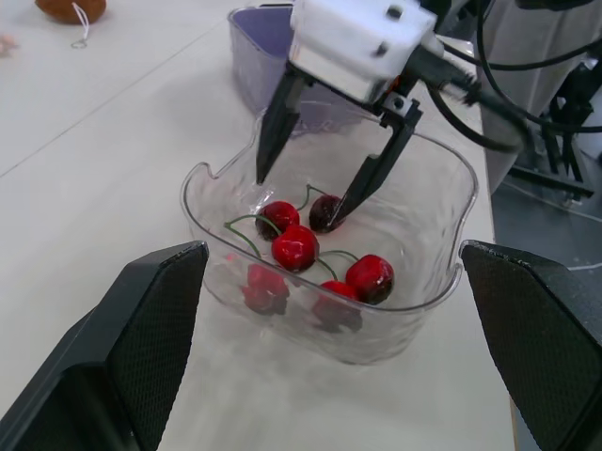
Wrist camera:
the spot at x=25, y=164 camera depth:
293 millimeters
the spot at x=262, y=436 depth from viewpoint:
182 millimeters
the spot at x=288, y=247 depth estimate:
238 millimeters
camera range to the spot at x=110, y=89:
388 millimeters
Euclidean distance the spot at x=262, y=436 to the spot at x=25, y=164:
278 millimeters
